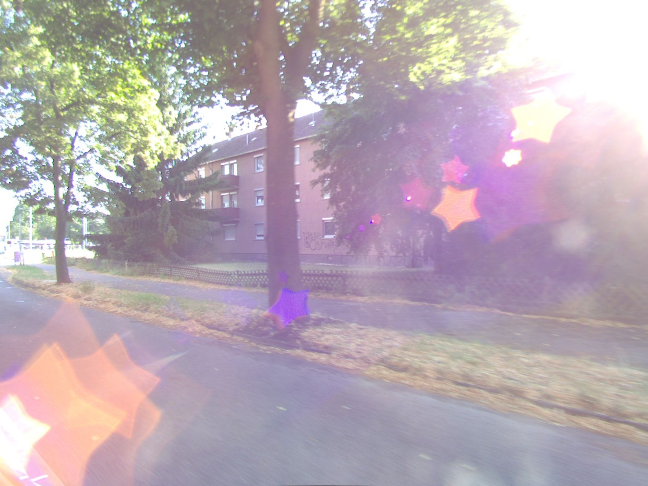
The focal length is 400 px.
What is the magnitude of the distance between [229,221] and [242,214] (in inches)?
50.6

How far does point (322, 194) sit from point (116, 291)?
17241 mm

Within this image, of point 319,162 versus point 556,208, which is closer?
point 556,208

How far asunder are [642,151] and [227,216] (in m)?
30.2

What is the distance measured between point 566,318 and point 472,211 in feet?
12.0

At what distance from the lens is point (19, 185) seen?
1523 cm

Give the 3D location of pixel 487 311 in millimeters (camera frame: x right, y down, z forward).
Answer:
(3338, 1362, 8265)

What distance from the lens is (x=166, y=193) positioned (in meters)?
31.5

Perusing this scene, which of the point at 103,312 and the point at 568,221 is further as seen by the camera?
the point at 103,312

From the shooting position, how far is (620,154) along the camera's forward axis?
8473mm

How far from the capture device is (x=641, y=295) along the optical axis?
8202 mm

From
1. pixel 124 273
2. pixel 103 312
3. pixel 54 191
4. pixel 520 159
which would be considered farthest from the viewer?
pixel 124 273

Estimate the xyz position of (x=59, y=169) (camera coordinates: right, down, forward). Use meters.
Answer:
(-10.05, -2.70, 15.42)

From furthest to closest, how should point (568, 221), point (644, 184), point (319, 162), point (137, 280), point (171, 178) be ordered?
point (171, 178)
point (319, 162)
point (137, 280)
point (568, 221)
point (644, 184)

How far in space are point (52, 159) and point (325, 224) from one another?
17.2m

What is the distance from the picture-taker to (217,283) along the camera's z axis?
1519 centimetres

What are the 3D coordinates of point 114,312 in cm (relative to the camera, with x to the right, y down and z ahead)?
(-520, 166, 1003)

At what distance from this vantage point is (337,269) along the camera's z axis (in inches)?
439

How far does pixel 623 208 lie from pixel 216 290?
11.6 meters

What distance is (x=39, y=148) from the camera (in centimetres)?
1570

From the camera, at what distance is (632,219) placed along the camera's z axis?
25.8 feet

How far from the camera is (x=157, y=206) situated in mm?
30209

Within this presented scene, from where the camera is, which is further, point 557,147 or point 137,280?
point 137,280
